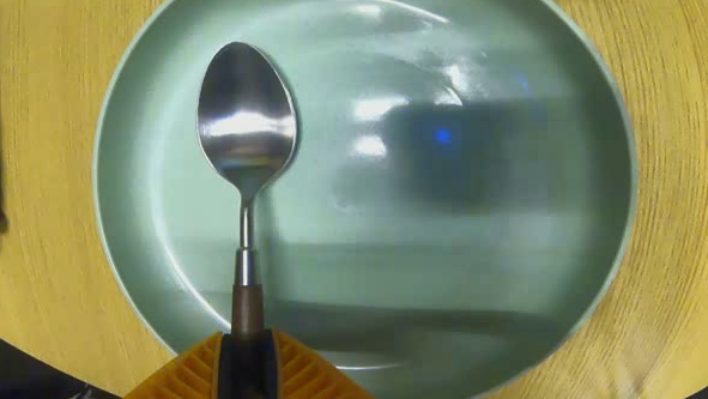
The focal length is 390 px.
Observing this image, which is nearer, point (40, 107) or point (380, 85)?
point (380, 85)

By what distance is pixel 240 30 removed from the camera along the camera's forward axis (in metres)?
0.129

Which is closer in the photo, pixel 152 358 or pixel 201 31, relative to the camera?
pixel 201 31

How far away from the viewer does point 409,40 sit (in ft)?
0.407

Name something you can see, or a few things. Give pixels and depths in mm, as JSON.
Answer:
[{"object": "plate", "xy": [503, 96], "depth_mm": 123}, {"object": "spoon", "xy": [247, 151], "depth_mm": 135}]

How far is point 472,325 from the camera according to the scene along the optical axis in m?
0.138

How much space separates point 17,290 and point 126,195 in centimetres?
18.7

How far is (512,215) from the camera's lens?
0.429 ft

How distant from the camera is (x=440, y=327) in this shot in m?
0.141

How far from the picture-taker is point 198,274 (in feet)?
0.498

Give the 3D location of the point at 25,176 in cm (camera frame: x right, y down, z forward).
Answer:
(-20.1, -1.3, 17.6)

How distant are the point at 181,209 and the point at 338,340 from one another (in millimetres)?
91

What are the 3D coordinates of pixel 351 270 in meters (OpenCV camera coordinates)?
(0.000, 0.031, 0.146)

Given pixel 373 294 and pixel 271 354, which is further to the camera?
pixel 373 294

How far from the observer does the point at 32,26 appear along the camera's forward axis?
0.506 feet

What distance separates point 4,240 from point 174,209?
0.182 metres

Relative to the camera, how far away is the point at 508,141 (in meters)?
0.127

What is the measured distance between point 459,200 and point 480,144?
0.93 inches
